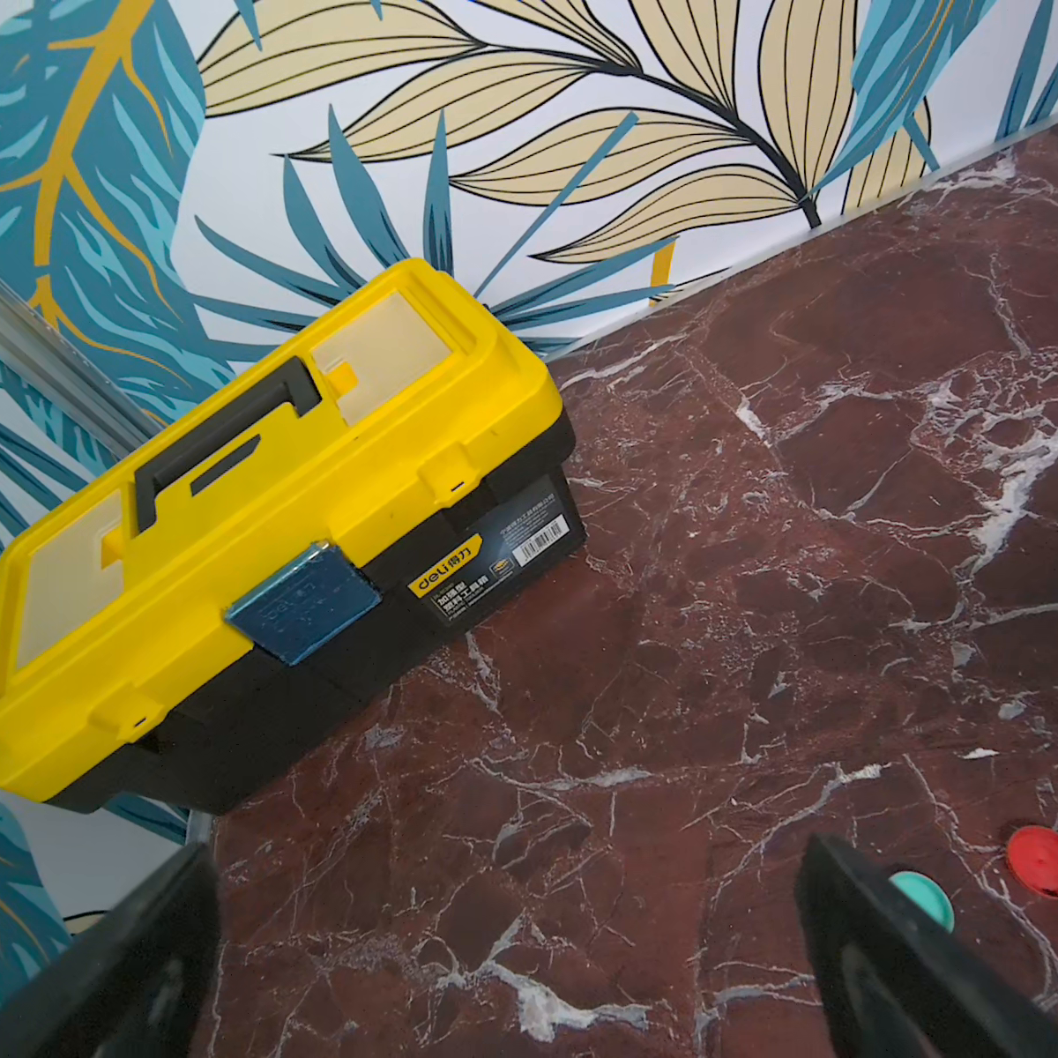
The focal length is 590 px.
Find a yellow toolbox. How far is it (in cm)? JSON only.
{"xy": [348, 504], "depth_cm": 31.4}
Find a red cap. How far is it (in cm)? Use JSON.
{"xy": [1042, 857], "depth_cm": 26.2}
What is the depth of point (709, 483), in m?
0.433
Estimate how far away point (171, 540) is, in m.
0.324
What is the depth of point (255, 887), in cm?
39.2
